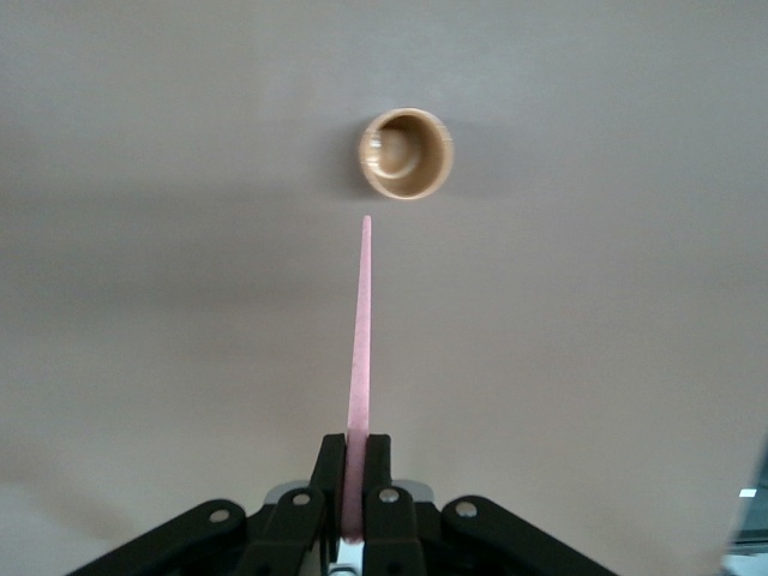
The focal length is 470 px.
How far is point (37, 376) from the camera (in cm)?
59.2
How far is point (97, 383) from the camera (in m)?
0.60
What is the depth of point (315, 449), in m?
0.66
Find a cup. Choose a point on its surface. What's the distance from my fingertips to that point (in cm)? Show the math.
Where the fingertips would meet: at (356, 459), depth ≈ 16.4 cm
Cup: at (406, 144), depth ≈ 52.2 cm
Ahead = object depth - fingertip depth = 52.2 - 16.4 = 35.8 cm
Right of the fingertips ≈ 3.3 cm
Down from the fingertips ≈ -22.3 cm
Straight-line distance = sqrt(ahead^2 + right^2 + down^2) = sqrt(35.8^2 + 3.3^2 + (-22.3)^2) = 42.3 cm
